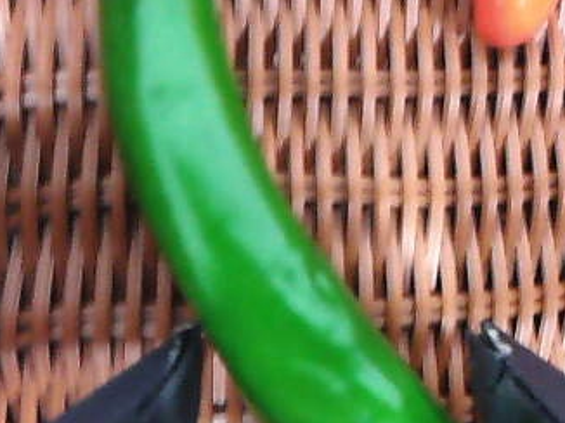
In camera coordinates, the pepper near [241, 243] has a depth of 13 centimeters.
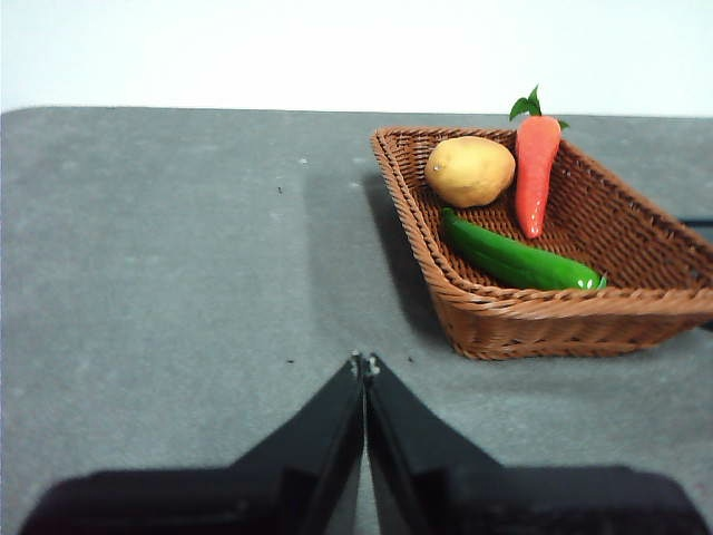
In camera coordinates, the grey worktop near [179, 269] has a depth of 38 centimeters.
